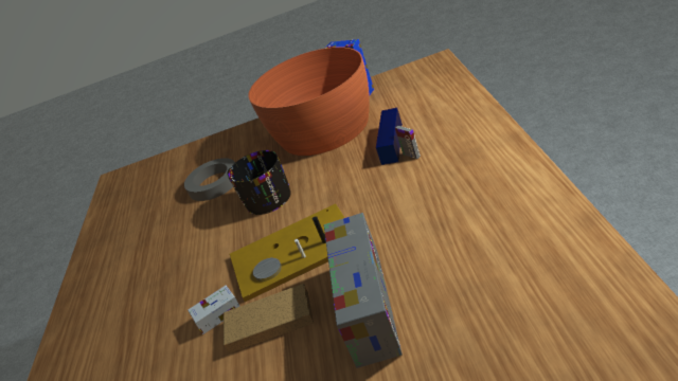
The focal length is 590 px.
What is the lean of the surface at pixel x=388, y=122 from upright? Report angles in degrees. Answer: About 90 degrees.
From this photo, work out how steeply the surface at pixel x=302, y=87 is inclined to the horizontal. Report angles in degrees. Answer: About 79 degrees.
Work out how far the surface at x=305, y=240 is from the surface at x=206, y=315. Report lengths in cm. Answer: About 20.4 cm.
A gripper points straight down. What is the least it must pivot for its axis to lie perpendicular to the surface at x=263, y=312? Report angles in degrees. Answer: About 0 degrees.
